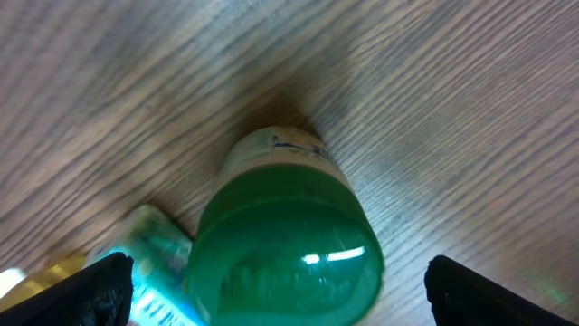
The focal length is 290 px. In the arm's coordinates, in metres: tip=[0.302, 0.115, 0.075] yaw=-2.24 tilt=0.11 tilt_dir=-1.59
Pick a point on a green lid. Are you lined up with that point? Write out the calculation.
Green lid: at (286, 262)
Spot straight below the gripper: (286, 269)
Offset right in the image ≈ 0.000 m
Offset up in the image ≈ 0.003 m
Image right, in the arm's axes = (cos(yaw), sin(yaw)) = (cos(-2.24), sin(-2.24)) = (-0.620, -0.784)
Image up, in the arm's axes = (-sin(yaw), cos(yaw)) = (0.784, -0.620)
Move = offset right · image right + offset up · image up = 0.000 · (-0.620, -0.784) + 0.003 · (0.784, -0.620) = (0.002, -0.002) m
Goal = tip + move = (0.302, 0.115) + (0.002, -0.002) = (0.304, 0.113) m
Length of the move = √(0.002² + (-0.002)²) = 0.003 m
Lined up (within 0.02 m)? 0.003 < 0.02, so yes
